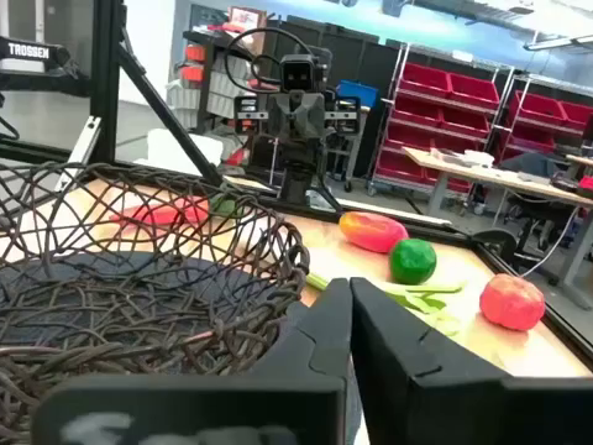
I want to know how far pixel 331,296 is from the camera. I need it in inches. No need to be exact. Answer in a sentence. The estimated depth of pixel 331,296 from the camera is 4 in.
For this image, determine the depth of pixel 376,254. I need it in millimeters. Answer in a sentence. Pixel 376,254 sits 650 mm from the camera.
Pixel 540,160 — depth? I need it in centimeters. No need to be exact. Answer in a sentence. The depth of pixel 540,160 is 296 cm.
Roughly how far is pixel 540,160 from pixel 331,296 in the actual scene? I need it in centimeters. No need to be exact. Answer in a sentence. The real-world distance between pixel 540,160 and pixel 331,296 is approximately 345 cm.
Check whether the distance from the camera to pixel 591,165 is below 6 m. Yes
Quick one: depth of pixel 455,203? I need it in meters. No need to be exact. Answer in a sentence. Pixel 455,203 lies at roughly 4.05 m from the camera.
